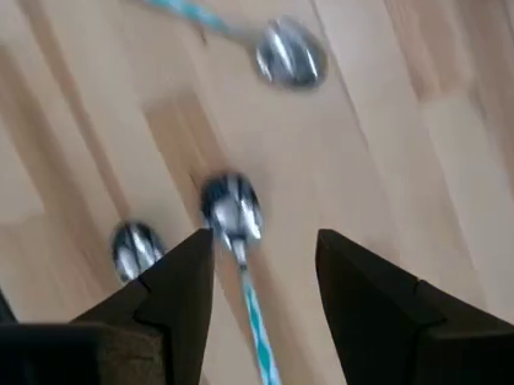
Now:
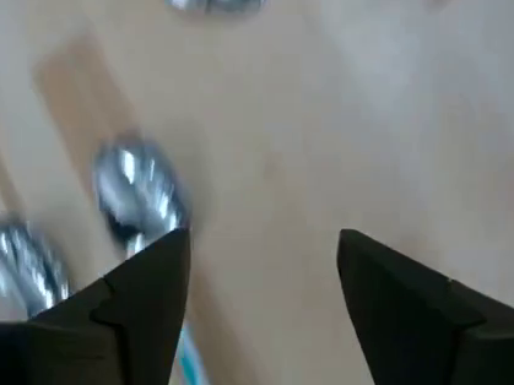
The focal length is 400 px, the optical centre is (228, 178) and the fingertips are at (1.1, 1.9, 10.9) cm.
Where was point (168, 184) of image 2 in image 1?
[254, 204]
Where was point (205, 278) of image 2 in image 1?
[269, 270]
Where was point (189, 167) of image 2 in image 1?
[260, 187]
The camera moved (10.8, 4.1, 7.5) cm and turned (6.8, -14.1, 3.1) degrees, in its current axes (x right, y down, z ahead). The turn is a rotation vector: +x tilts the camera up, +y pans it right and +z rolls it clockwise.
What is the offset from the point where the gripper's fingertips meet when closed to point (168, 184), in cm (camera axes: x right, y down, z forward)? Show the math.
Match in image 1: (254, 204)
Lens distortion: small
Corrected for the turn = (254, 204) rotated by (-6.8, 14.1, -3.1) degrees = (361, 251)
Shift in x = 361 - 168 = 193 px
Pixels from centre = 361 - 228 = 133 px
Depth = (focal length * move right - pixels from centre * move ahead) / shift = (400 * 10.8 - 133 * 7.5) / 193 = (4320 - 997.5) / 193 = 3322.5 / 193 = 17.2 cm
Right of the camera = (x - centre x) * depth / focal length = (168 - 228) * 17.2 / 400 = -2.6 cm
Down from the camera = (y - centre y) * depth / focal length = (184 - 178) * 17.2 / 400 = 0.3 cm
Offset = (right, down, depth) - fingertips = (-2.6, 0.3, 17.2) - (1.1, 1.9, 10.9) = (-3.7, -1.6, 6.3) cm
Between the fingers? no
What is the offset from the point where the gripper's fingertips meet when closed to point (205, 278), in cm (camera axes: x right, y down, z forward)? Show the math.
Match in image 1: (269, 270)
Lens distortion: small
Corrected for the turn = (269, 270) rotated by (-6.8, 14.1, -3.1) degrees = (384, 324)
Shift in x = 384 - 205 = 179 px
Pixels from centre = 384 - 228 = 156 px
Depth = (focal length * move right - pixels from centre * move ahead) / shift = (400 * 10.8 - 156 * 7.5) / 179 = (4320 - 1170) / 179 = 3150 / 179 = 17.6 cm
Right of the camera = (x - centre x) * depth / focal length = (205 - 228) * 17.6 / 400 = -1.0 cm
Down from the camera = (y - centre y) * depth / focal length = (278 - 178) * 17.6 / 400 = 4.4 cm
Offset = (right, down, depth) - fingertips = (-1.0, 4.4, 17.6) - (1.1, 1.9, 10.9) = (-2.1, 2.5, 6.7) cm
Between the fingers? no
